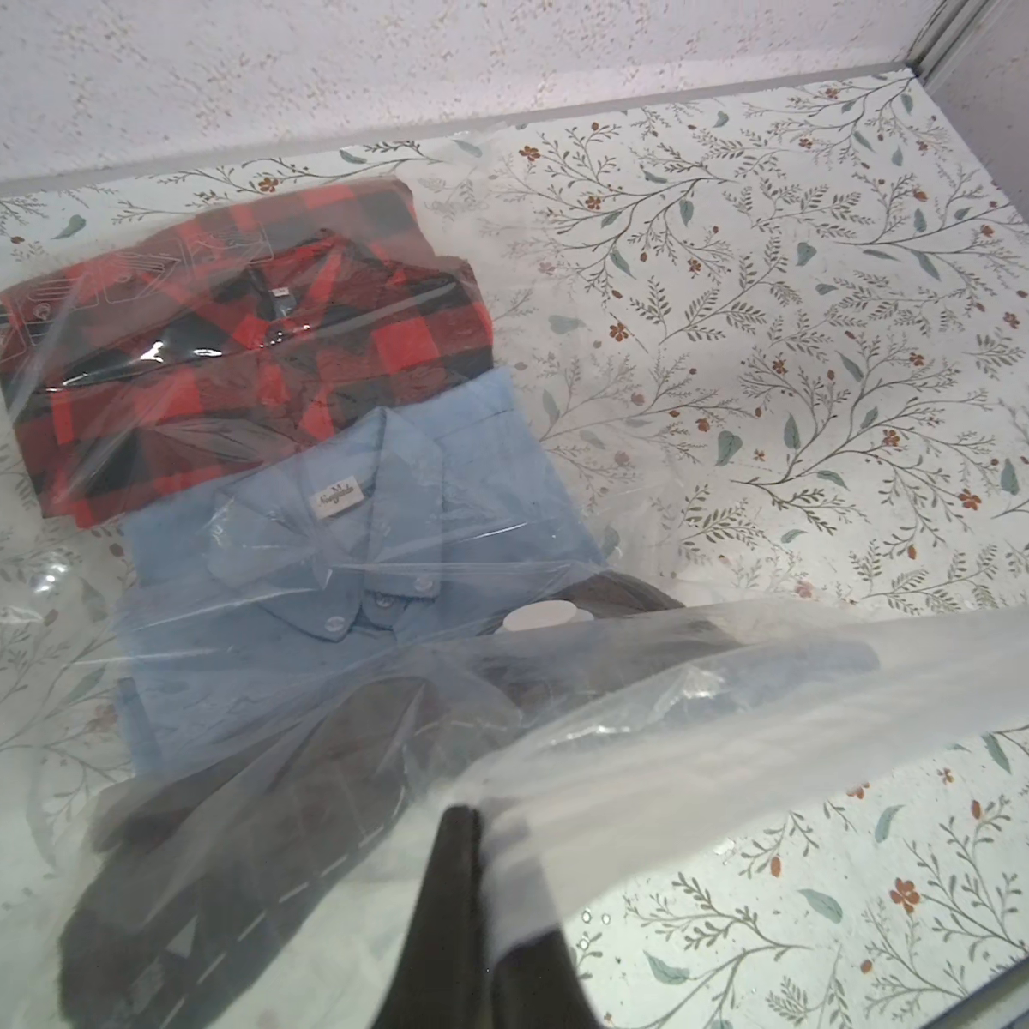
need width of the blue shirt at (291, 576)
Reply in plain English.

0.135 m, roughly.

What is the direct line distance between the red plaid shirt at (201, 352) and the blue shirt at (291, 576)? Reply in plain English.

Best guess: 0.169 m.

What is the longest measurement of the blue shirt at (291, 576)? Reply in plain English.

Best guess, 0.289 m.

